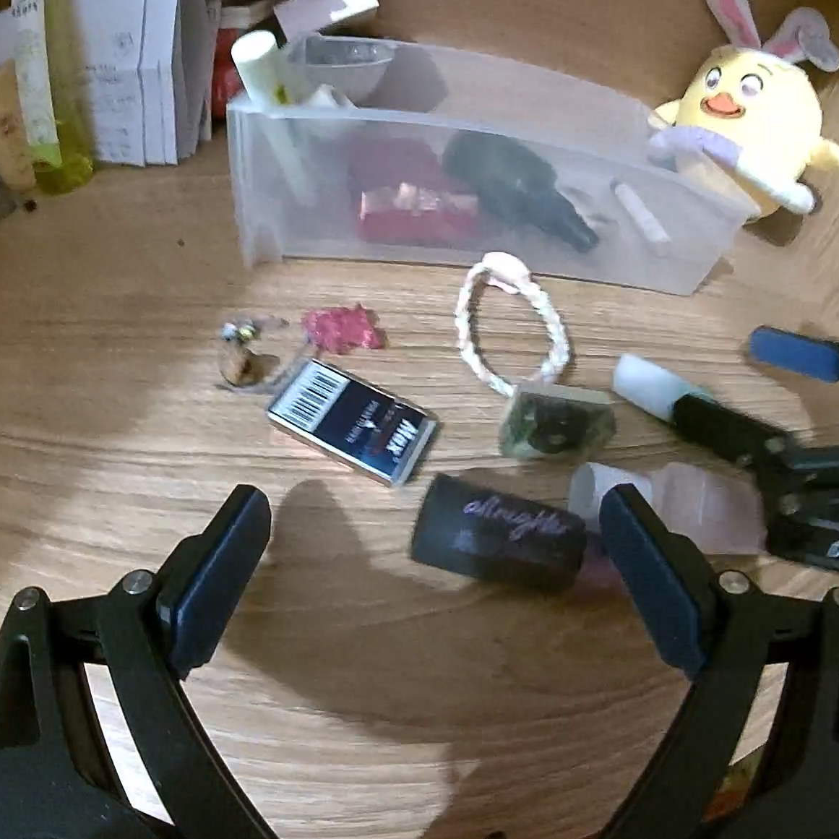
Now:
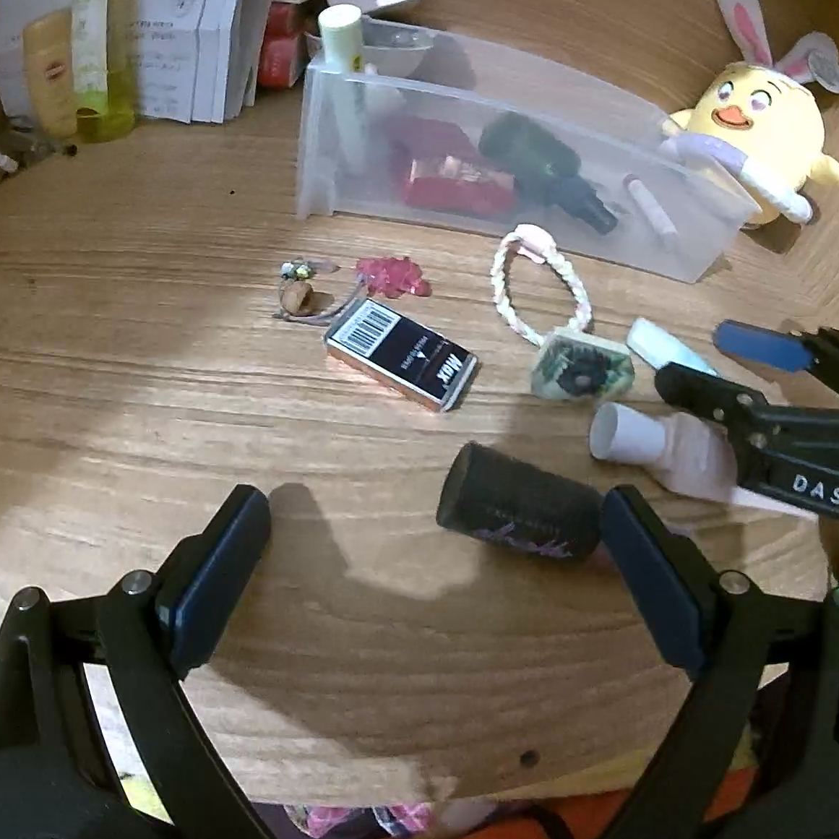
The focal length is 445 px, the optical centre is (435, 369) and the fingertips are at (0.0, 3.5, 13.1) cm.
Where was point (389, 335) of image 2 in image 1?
[334, 403]
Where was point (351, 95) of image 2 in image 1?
[284, 132]
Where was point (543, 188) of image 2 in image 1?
[515, 207]
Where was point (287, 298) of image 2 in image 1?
[226, 367]
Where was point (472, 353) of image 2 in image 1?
[429, 414]
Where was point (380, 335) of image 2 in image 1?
[324, 404]
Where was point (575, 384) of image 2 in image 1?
[548, 442]
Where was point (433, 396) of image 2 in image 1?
[383, 472]
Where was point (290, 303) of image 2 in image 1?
[229, 372]
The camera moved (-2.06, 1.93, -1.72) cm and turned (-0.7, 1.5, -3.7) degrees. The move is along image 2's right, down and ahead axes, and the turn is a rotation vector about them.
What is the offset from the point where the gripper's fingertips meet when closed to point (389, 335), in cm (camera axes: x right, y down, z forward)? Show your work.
Same point in image 1: (334, 403)
Lens distortion: small
Corrected for the turn = (334, 403) rotated by (0.7, -1.5, 3.7) degrees = (320, 391)
Parallax in x = 320 - 389 = -69 px
Pixels from centre = 320 - 435 = -115 px
Depth = (focal length * move right - pixels from centre * move ahead) / parallax = (445 * (-2.06) - (-115) * (-1.72)) / (-69) = (-916.7 - 197.8) / (-69) = -1114.5 / (-69) = 16.2 cm
Right of the camera = (x - centre x) * depth / focal length = (389 - 435) * 16.2 / 445 = -1.7 cm
Down from the camera = (y - centre y) * depth / focal length = (335 - 369) * 16.2 / 445 = -1.2 cm
Offset = (right, down, depth) - fingertips = (-1.7, -1.2, 16.2) - (0.0, 3.5, 13.1) = (-1.7, -4.7, 3.1) cm
Between the fingers? no
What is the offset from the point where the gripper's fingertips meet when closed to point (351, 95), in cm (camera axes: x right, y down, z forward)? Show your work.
Same point in image 1: (284, 132)
Lens distortion: too large to triangulate
Depth by eye: about 15.2 cm
Right of the camera: about -3.4 cm
Down from the camera: about -11.0 cm
Offset = (right, down, depth) - fingertips = (-3.4, -11.0, 15.2) - (0.0, 3.5, 13.1) = (-3.4, -14.5, 2.1) cm
Between the fingers? no
